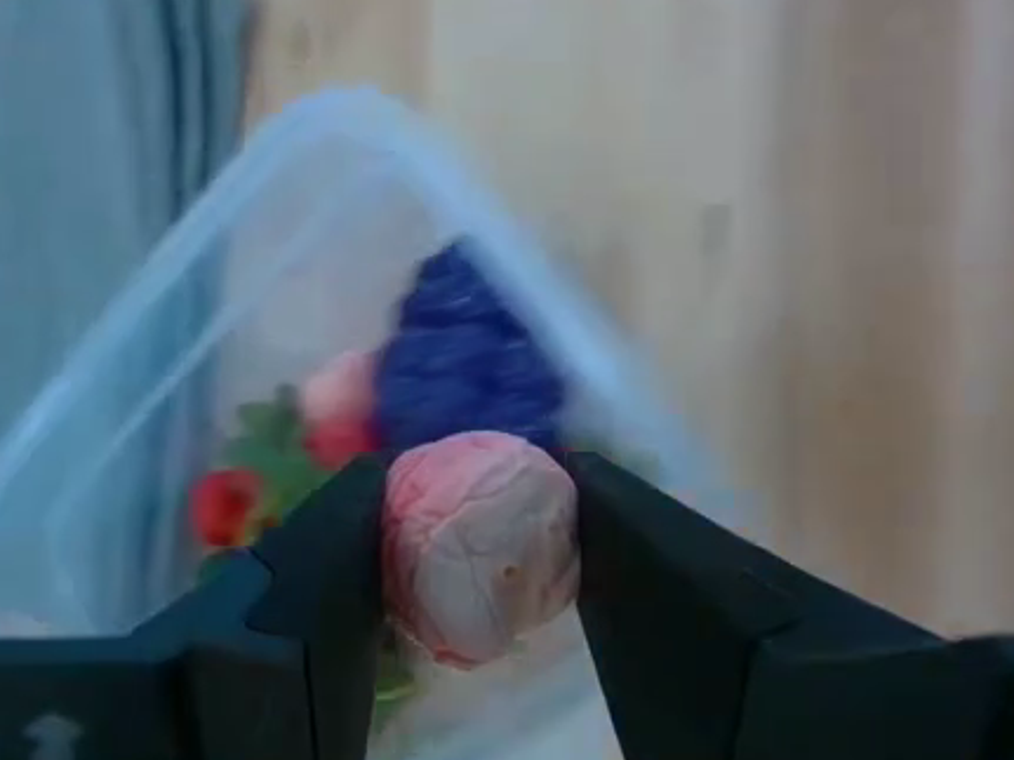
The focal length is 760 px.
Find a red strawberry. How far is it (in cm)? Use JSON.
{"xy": [224, 492], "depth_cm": 22.4}
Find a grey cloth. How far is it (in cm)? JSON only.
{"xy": [109, 52], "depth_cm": 26.0}
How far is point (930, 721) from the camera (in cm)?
4.0
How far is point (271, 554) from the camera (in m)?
0.074
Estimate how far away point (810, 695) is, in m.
0.050
